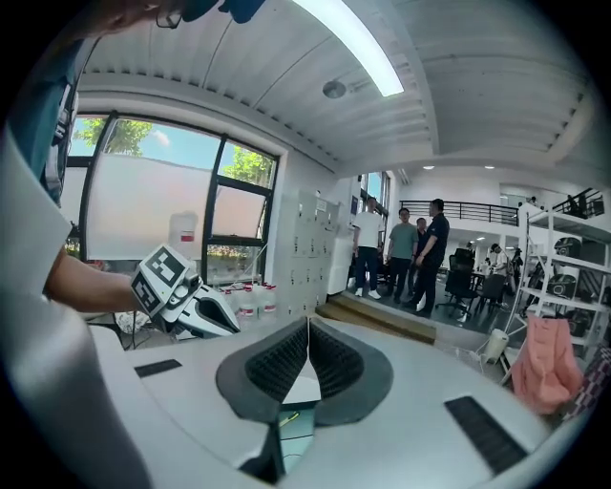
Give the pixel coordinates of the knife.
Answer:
[288, 419]

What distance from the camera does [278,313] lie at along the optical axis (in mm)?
2494

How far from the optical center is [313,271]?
2.692m

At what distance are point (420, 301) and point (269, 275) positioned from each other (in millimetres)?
3390

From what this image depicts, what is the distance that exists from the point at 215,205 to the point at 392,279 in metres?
4.071

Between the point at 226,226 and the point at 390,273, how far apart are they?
371.6 cm

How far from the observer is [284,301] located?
239.3 cm

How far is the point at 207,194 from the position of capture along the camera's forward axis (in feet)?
6.853

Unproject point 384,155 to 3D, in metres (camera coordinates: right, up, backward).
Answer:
(1.670, 1.906, -2.551)

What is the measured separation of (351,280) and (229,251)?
332.2cm

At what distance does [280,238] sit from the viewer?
2.549 m

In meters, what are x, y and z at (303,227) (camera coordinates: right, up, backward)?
(-0.043, 0.285, -2.394)

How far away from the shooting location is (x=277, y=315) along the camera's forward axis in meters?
2.504

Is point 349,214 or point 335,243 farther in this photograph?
point 349,214

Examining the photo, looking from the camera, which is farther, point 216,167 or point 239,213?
point 239,213

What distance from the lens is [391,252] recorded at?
3.056 m

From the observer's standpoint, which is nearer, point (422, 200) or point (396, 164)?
point (396, 164)

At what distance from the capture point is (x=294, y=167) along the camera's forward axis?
272.4cm
